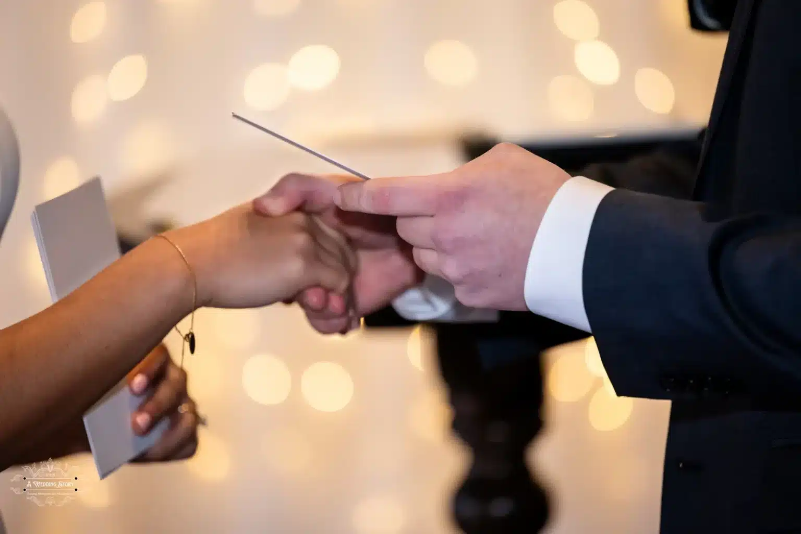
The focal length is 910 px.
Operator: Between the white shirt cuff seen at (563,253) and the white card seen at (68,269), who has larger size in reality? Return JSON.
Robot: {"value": "white card"}
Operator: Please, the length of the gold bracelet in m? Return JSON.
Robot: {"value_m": 0.090}
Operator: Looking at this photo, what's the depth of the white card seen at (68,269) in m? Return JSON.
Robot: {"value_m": 0.575}
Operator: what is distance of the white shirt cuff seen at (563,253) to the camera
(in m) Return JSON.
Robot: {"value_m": 0.525}
